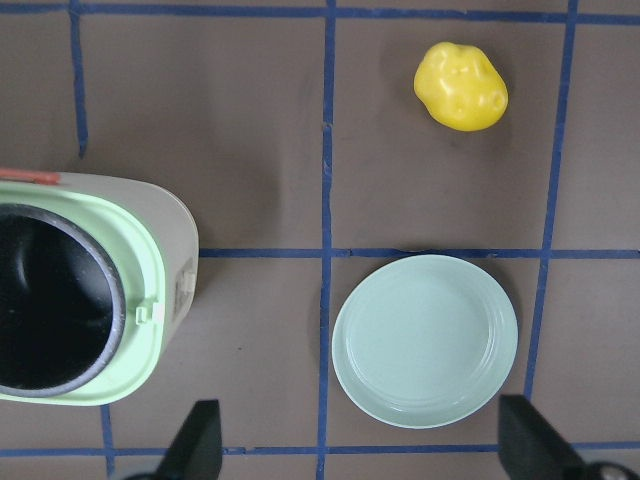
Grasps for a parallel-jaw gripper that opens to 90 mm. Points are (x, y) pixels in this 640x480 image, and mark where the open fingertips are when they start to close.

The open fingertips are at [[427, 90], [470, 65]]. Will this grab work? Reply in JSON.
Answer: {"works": false, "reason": "too_narrow"}

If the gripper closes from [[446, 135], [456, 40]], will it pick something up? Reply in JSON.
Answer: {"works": true}

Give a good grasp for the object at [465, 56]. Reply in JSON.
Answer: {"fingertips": [[421, 121], [491, 58]]}

